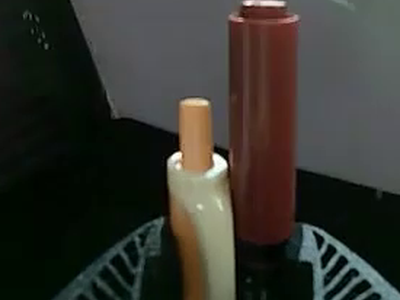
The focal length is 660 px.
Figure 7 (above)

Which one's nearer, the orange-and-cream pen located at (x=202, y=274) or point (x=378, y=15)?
The orange-and-cream pen located at (x=202, y=274).

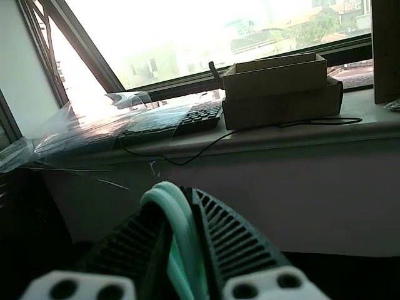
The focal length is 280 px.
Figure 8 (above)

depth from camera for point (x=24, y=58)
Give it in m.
~0.743 m.

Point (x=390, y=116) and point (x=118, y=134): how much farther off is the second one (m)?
~0.180 m.

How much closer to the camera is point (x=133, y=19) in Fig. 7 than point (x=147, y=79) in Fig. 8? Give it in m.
0.301 m.

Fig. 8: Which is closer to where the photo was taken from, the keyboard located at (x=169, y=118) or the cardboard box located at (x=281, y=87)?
The cardboard box.

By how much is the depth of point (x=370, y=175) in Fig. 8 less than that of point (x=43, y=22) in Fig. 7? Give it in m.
0.307 m.

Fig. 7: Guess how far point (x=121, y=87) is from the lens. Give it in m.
~0.719 m.

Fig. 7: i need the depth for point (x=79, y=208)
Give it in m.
~0.660 m.

